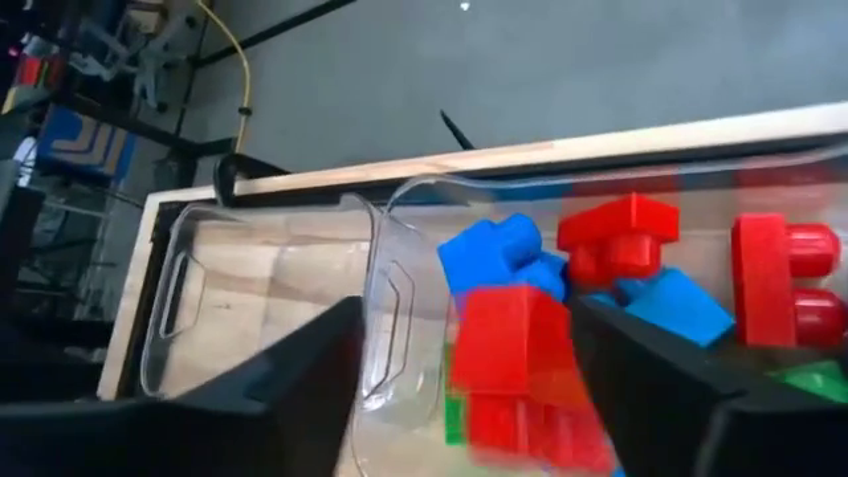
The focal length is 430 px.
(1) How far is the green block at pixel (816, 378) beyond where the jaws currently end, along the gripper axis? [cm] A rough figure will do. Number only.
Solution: 6
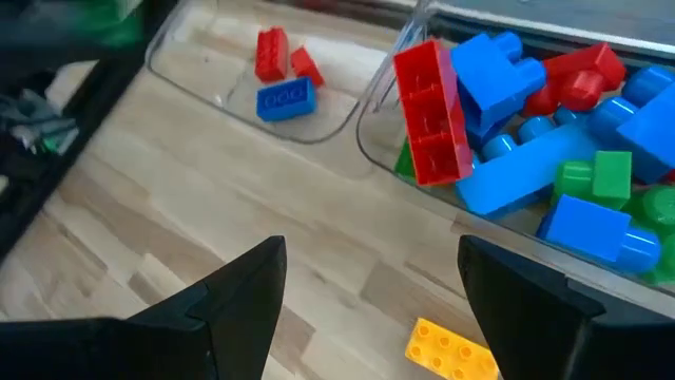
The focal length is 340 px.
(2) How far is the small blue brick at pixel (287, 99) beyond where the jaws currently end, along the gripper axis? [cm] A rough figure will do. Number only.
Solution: 29
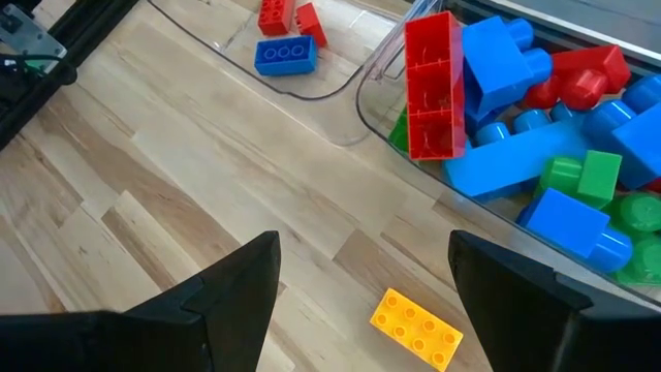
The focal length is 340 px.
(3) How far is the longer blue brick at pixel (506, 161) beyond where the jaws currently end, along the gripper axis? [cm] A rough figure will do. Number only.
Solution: 16
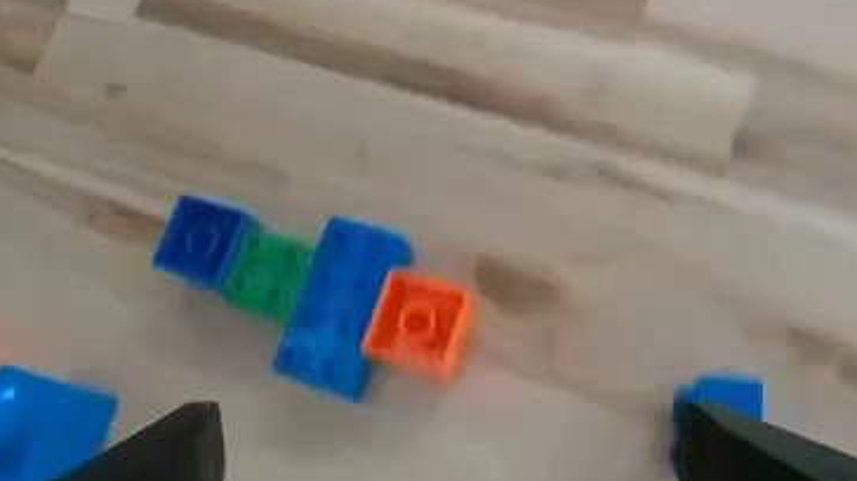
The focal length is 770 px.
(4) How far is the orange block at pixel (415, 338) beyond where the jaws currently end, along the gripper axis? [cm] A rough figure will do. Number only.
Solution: 16
